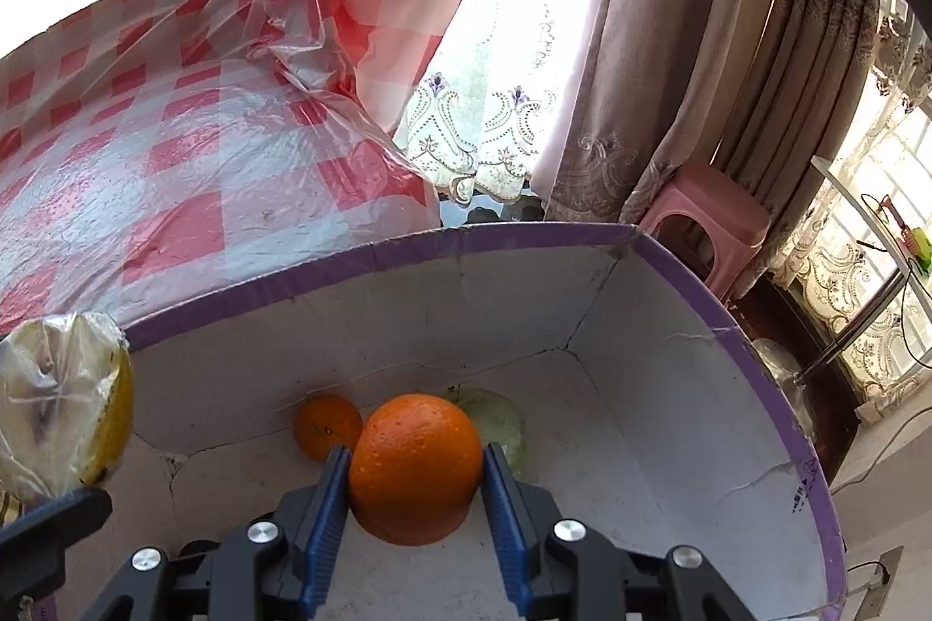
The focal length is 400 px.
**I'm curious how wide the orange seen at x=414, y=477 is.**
~3.3 centimetres

